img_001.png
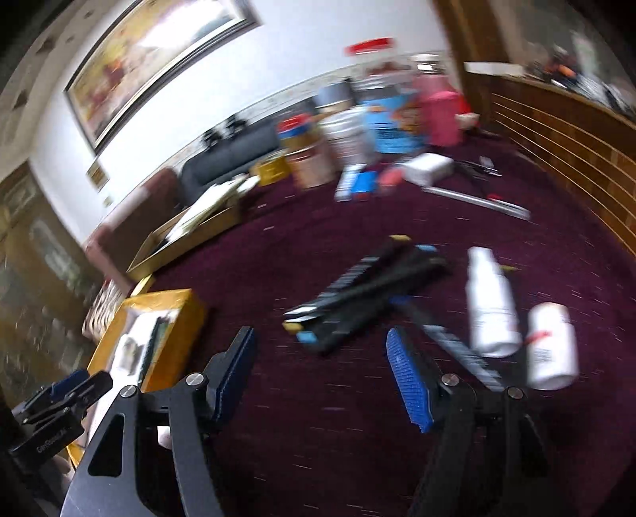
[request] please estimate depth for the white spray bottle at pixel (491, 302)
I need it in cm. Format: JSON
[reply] {"estimate_cm": 14}
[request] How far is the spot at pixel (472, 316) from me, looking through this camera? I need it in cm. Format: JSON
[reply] {"estimate_cm": 17}
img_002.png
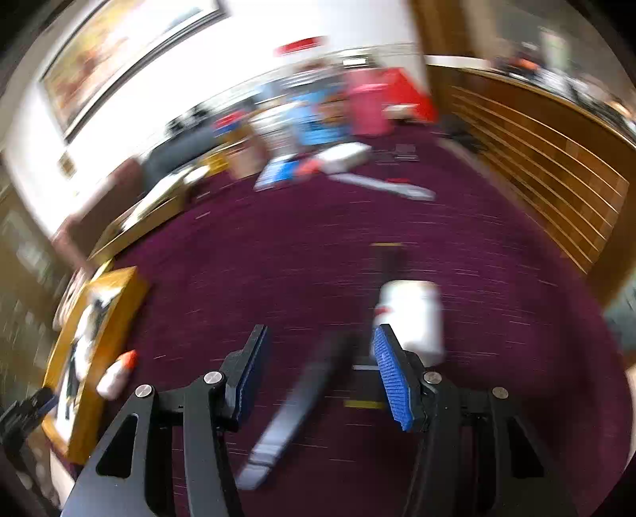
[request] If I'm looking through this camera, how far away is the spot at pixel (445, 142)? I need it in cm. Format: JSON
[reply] {"estimate_cm": 32}
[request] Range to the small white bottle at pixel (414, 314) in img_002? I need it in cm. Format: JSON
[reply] {"estimate_cm": 15}
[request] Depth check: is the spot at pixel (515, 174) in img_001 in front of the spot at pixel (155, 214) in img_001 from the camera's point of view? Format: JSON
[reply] {"estimate": true}
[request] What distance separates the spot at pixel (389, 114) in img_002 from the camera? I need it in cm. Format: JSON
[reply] {"estimate_cm": 40}
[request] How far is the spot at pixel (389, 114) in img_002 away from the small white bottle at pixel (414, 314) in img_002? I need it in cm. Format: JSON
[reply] {"estimate_cm": 42}
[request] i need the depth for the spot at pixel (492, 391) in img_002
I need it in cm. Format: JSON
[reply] {"estimate_cm": 6}
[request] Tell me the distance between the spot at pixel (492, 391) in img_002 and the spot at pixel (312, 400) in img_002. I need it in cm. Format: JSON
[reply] {"estimate_cm": 13}
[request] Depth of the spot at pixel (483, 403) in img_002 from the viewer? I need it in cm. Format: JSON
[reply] {"estimate_cm": 6}
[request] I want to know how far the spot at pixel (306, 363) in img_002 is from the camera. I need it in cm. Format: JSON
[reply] {"estimate_cm": 18}
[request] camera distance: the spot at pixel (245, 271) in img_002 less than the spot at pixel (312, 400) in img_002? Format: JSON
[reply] {"estimate": false}
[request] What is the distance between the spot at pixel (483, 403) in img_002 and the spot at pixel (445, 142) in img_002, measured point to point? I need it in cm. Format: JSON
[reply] {"estimate_cm": 38}
